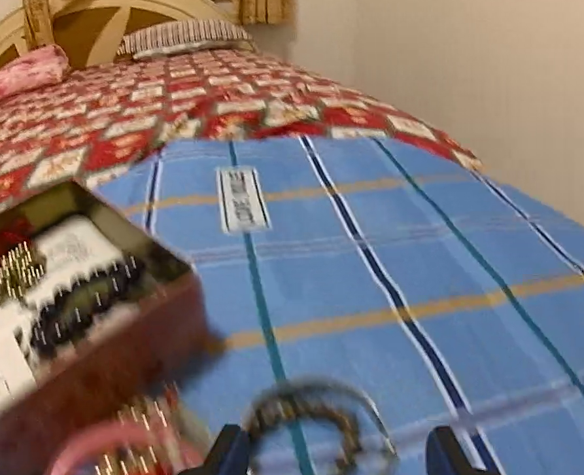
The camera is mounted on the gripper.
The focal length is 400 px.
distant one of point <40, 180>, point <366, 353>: point <40, 180>
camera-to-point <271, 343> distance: 21.0 centimeters
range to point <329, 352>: 20.3 centimeters
